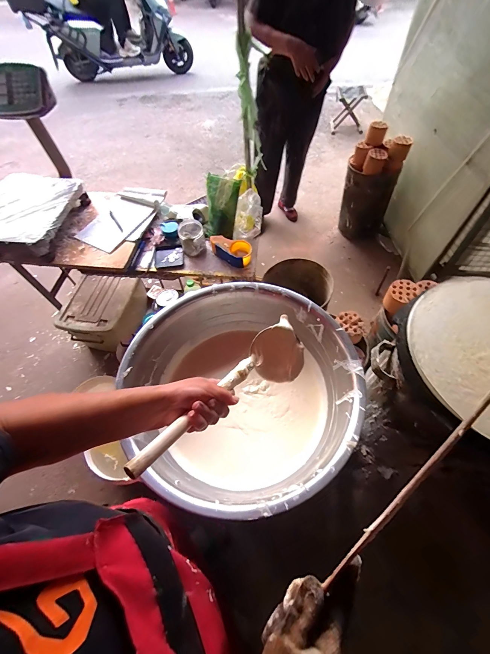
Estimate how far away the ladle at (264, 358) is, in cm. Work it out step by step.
Opposite edges: (133, 479), (290, 324)
Actual span ≈ 33.8 cm
Span in pixels = √((290 − 133)² + (479 − 324)²) = 221 px
Focal length ≈ 290 px
Distance = focal length × actual span ÷ span in pixels = 290 × 33.8 ÷ 221 = 44.4 cm
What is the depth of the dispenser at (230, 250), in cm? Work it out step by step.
Opposite edges: (210, 243), (252, 251)
Actual span ≈ 14.7 cm
Span in pixels = √((252 − 210)² + (251 − 243)²) = 43 px
Distance = focal length × actual span ÷ span in pixels = 290 × 14.7 ÷ 43 = 99.1 cm
